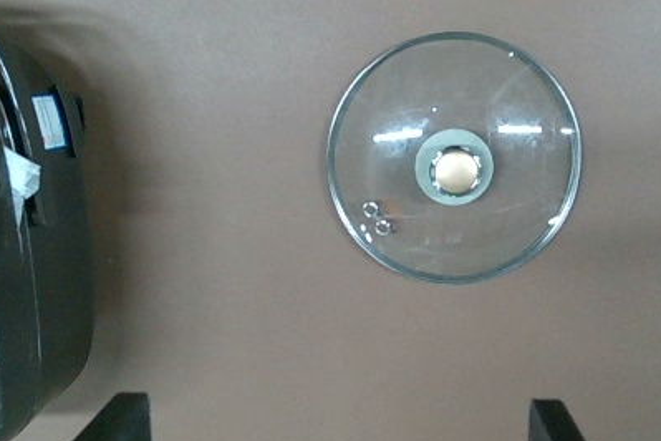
The lid at pixel (454,143) appears at a camera distance of 56.5 centimeters.
Edge to edge, the lid at pixel (454,143) spans 23.8 centimeters.
